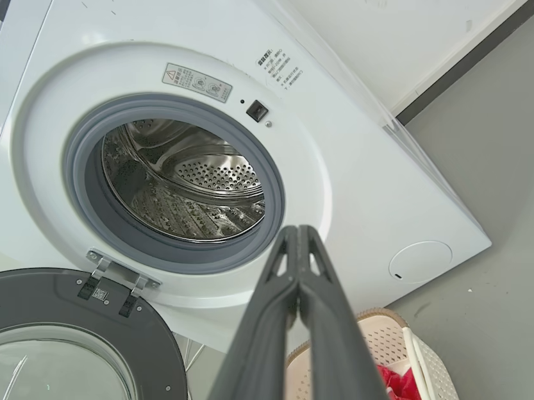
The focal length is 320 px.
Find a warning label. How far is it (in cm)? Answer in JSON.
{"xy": [180, 77], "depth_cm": 39.3}
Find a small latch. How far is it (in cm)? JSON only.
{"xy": [111, 270], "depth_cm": 59.1}
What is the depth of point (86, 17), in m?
0.337
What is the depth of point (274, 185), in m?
0.493
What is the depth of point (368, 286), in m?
0.620
